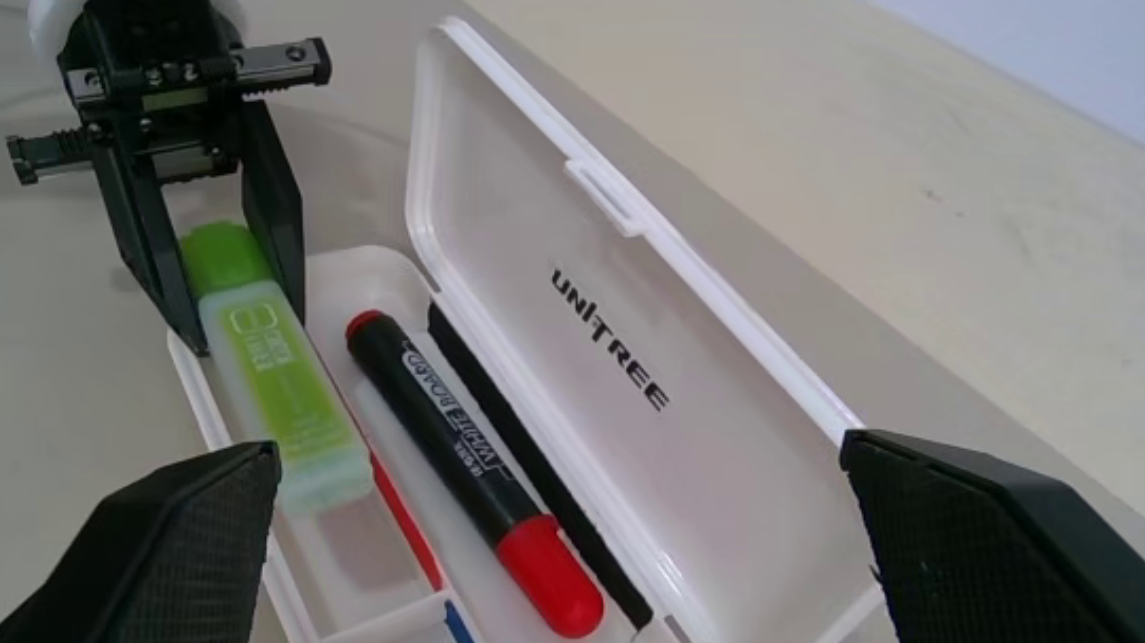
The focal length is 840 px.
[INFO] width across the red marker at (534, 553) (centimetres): 1.7
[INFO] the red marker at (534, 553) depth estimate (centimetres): 23.5
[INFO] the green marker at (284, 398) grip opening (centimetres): 2.8
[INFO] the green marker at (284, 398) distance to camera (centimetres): 23.7
